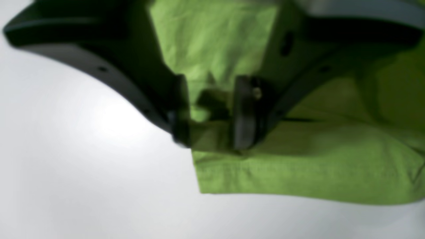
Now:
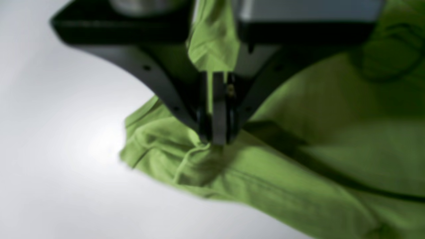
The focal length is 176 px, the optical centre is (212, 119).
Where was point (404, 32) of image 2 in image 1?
out of view
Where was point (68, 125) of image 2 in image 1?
out of view
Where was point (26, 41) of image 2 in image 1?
out of view
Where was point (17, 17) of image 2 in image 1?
out of view
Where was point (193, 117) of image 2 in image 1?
on the gripper
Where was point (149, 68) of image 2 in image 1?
on the gripper
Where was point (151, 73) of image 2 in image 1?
on the gripper
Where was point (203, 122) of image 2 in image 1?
on the gripper
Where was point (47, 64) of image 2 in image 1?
out of view
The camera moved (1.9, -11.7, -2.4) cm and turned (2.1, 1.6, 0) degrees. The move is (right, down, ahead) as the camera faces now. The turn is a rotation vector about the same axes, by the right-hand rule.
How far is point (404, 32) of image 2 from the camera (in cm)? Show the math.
In image 1: out of view, so can't triangulate
Estimated depth: about 14.6 cm
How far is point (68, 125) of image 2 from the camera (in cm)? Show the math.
In image 1: out of view, so can't triangulate
Estimated depth: about 19.0 cm
